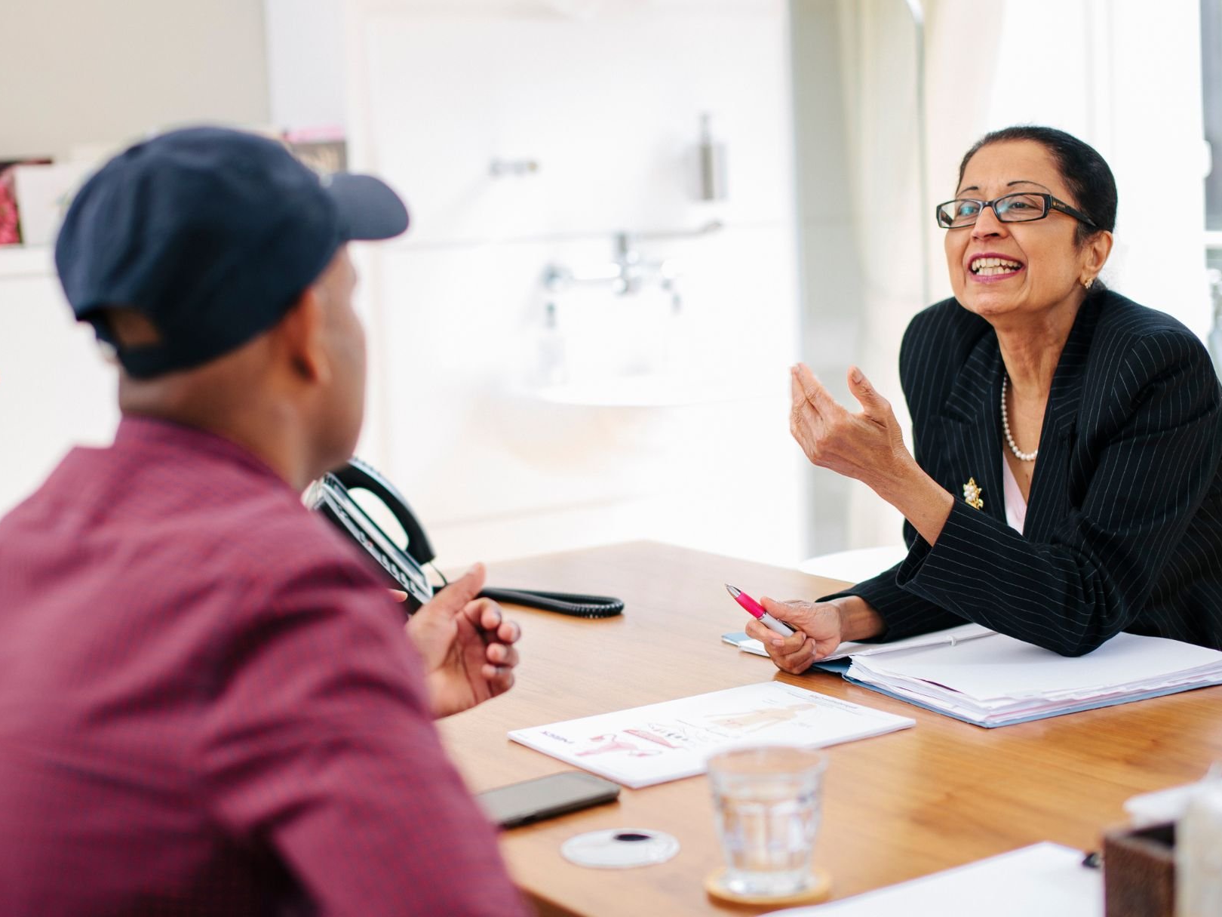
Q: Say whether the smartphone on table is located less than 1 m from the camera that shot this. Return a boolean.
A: False
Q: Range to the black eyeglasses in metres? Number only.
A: 2.25
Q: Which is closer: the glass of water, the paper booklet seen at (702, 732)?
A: glass of water
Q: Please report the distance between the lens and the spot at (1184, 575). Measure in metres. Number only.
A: 2.14
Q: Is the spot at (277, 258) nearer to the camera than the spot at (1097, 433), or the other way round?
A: spot at (277, 258)
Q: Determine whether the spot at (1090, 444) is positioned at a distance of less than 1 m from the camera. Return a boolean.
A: False
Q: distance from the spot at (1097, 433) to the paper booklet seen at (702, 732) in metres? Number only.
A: 0.54
